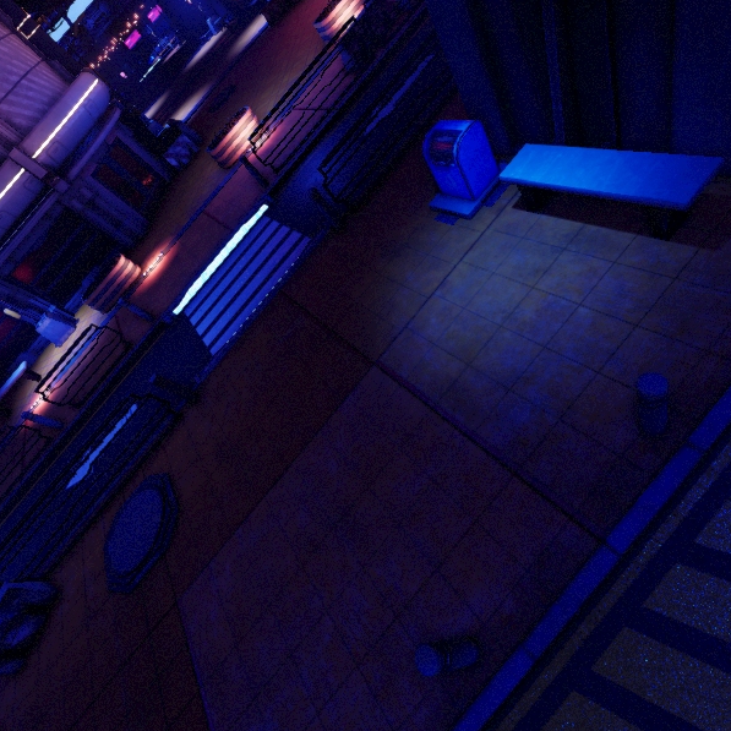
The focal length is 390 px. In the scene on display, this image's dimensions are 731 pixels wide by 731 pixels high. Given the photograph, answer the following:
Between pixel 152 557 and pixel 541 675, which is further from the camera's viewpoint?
pixel 152 557

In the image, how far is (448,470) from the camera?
489 cm

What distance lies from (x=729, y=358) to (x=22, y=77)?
21389mm

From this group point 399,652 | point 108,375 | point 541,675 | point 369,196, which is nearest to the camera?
point 541,675

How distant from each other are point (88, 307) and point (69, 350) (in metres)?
6.66

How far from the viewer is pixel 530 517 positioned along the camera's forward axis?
4.16m

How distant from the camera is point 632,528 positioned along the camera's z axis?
3658 mm

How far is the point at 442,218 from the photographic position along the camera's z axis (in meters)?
7.15

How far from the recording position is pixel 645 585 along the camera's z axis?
3570mm

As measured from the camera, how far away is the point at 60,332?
16.2 metres

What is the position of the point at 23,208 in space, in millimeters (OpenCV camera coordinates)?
(-12550, -5760, 14527)

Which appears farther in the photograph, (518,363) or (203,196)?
(203,196)

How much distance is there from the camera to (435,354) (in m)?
5.83

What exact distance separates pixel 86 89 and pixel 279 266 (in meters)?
12.7

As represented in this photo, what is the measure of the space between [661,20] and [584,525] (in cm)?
525

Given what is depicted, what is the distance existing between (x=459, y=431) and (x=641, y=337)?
2.32 meters

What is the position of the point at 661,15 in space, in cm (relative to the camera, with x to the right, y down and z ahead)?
(305, -360, 402)

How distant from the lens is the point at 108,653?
6.63 metres

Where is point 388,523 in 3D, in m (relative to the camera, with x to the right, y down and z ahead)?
(0.30, 2.02, 4.99)

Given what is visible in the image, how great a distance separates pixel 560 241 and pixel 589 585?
4330 mm

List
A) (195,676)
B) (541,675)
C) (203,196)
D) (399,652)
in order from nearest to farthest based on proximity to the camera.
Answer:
1. (541,675)
2. (399,652)
3. (195,676)
4. (203,196)

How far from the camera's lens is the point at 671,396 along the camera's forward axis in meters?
3.98

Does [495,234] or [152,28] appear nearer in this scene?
[495,234]
